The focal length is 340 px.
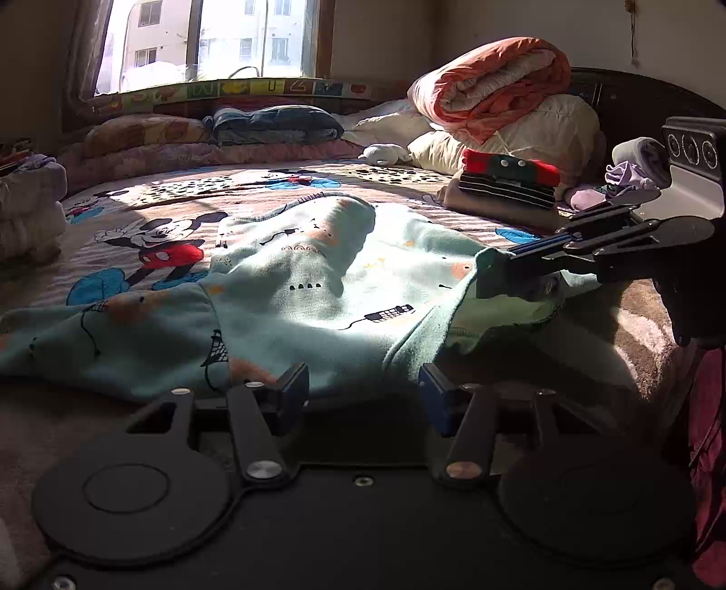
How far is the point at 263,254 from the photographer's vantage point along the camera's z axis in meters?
0.31

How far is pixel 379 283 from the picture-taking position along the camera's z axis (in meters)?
0.30

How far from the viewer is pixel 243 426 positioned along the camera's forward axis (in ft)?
0.24

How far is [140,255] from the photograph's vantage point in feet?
1.15

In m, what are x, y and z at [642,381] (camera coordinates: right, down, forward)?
(0.227, 0.072, 0.200)

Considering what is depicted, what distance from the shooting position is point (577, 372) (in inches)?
8.49

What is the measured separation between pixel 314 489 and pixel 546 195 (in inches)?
25.46

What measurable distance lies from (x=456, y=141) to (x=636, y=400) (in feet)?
3.45

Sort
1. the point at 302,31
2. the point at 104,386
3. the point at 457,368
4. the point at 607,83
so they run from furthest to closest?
the point at 302,31 > the point at 607,83 > the point at 457,368 > the point at 104,386

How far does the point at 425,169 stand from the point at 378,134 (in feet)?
1.12

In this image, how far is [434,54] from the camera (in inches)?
68.51

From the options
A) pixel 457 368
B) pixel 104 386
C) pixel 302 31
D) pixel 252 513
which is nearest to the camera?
pixel 252 513

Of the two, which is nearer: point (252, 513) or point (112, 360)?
point (252, 513)

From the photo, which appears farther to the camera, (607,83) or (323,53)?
(323,53)

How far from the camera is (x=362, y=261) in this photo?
0.35 meters

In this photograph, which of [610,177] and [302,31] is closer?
[610,177]

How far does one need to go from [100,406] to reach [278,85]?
1793 millimetres

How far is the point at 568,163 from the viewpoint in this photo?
2.632 feet

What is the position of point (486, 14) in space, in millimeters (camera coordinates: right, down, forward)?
(666, -1531, 1290)

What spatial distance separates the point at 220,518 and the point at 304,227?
35.0 cm

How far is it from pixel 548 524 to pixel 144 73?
81.01 inches

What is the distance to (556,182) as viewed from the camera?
0.54m

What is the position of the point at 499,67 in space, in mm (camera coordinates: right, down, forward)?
(453, -756, 884)
